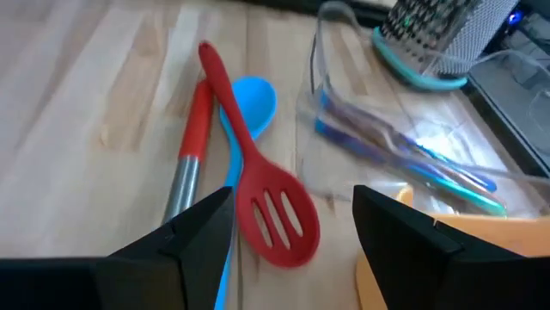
If the gripper must move toward the red handle seen at 195,121, should it shift left or right in this view? left
Viewing the camera frame through a mirror by mistake, on which side of the gripper would the red handle seen at 195,121 seem to be, right or left? right
